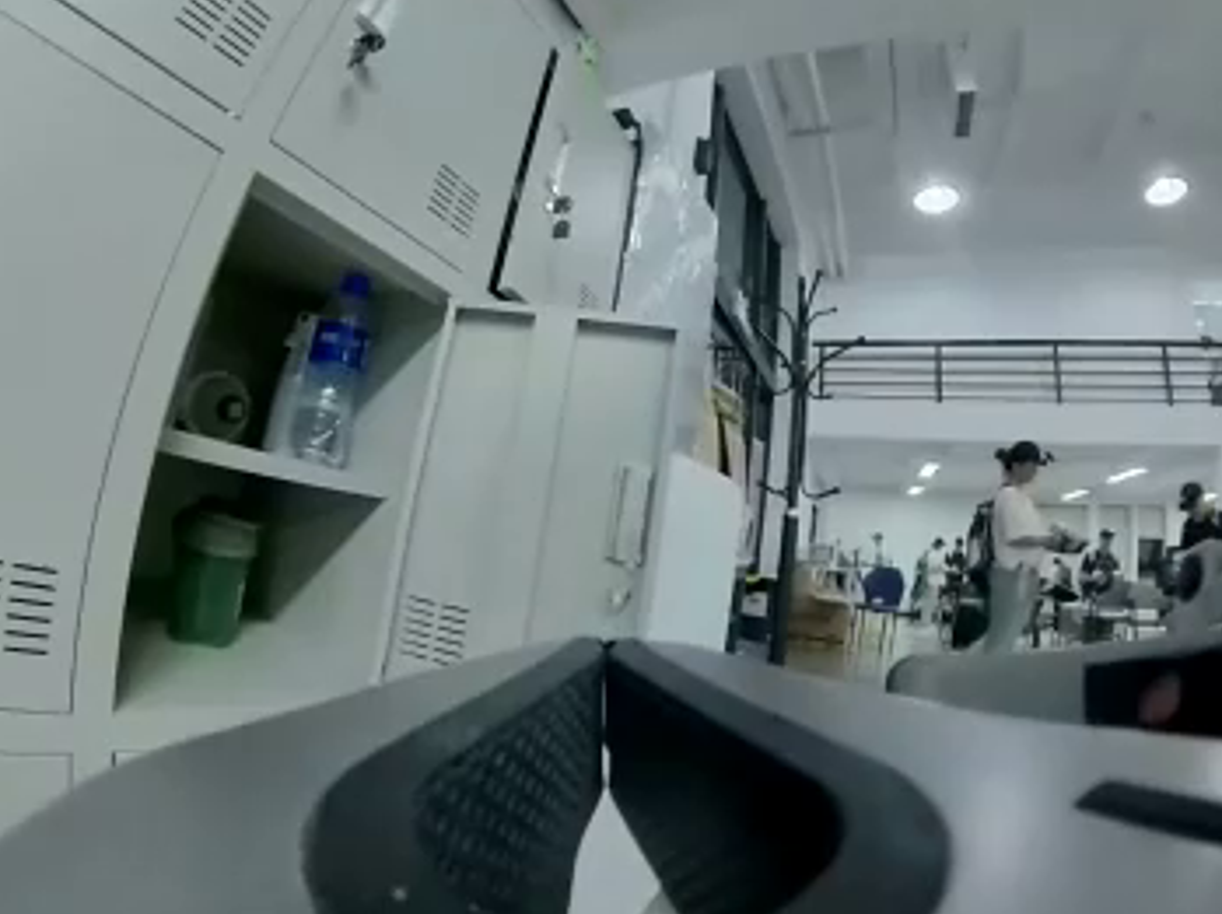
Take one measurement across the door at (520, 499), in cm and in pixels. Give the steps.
Real span ≈ 23.5 cm
Opposite edges: (417, 483), (648, 519)
Span in pixels = √((648 - 417)² + (519 - 483)²) = 234 px
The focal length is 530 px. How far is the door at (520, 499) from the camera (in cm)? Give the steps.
Distance = focal length × real span / span in pixels = 530 × 23.5 / 234 = 53.2 cm
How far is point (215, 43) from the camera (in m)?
0.321
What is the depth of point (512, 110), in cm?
64.1
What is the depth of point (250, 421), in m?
0.637
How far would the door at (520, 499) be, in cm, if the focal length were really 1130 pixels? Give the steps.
Distance = focal length × real span / span in pixels = 1130 × 23.5 / 234 = 113.5 cm
